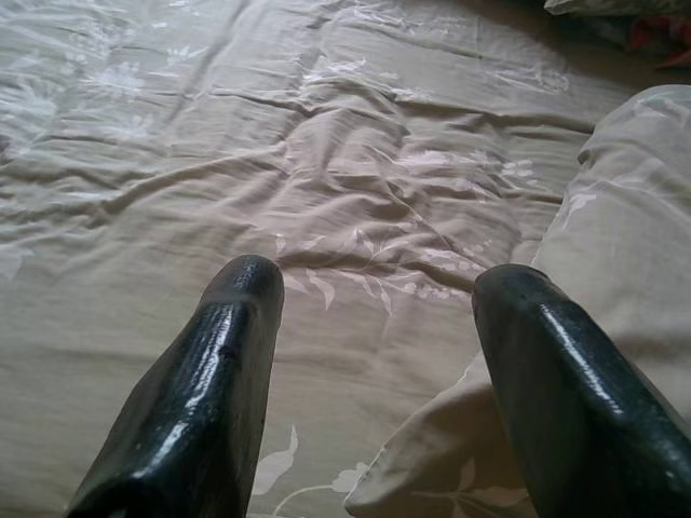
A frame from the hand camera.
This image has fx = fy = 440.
(1) What's the spatial distance between the surface at (673, 173) and the surface at (271, 80) (metres)? Round it.
Solution: I'd say 0.50 metres.
(2) Along the viewing direction, how far away is the surface at (564, 329) (metres)? Round it.
Solution: That's 0.07 metres.
(3) Tell me the distance from the camera to the surface at (313, 434). Use metres. Round it.
Solution: Estimated at 0.32 metres.
(4) the surface at (271, 80) further than 0.3 metres from cam
Answer yes or no.
Solution: yes
(5) What is the distance between the camera and the surface at (673, 173) (metres)? Round it.
Solution: 0.43 metres from the camera.
(6) How far are the surface at (70, 192) and the surface at (564, 329) from each other (metres)? Round it.
Solution: Around 0.49 metres, point to point.
(7) Who's farther from the camera here, the surface at (599, 273) or the surface at (370, 187)?
Solution: That would be the surface at (370, 187).
(8) Kindly provide the distance between the surface at (599, 273) and the surface at (313, 434). Use metres. Round it.
Solution: About 0.25 metres.
